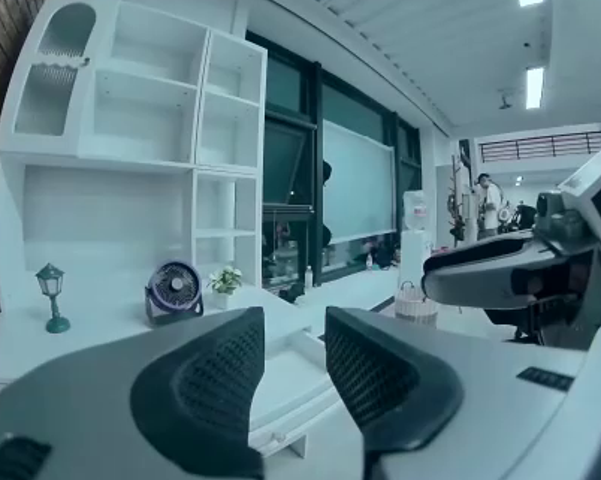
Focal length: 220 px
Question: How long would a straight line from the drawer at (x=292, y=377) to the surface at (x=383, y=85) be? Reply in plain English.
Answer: In the real scene, the drawer at (x=292, y=377) and the surface at (x=383, y=85) are separated by 2.92 metres, point to point.

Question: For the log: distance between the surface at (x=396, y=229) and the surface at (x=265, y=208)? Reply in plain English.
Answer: The direct distance between the surface at (x=396, y=229) and the surface at (x=265, y=208) works out to 2.10 metres.

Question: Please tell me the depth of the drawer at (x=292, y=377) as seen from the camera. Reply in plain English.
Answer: From the viewpoint of this photo, the drawer at (x=292, y=377) is 0.64 metres away.

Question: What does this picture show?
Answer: A robot gripper is in front of a white desk with shelves, holding a small fan, a green lantern-style lamp and a potted plant, with windows, a water dispenser and a person in the background.

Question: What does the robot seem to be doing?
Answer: It may be working with the open drawer of the white desk, though the gripper isn't holding anything.

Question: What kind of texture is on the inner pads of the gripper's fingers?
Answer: A raised, bumpy grid texture

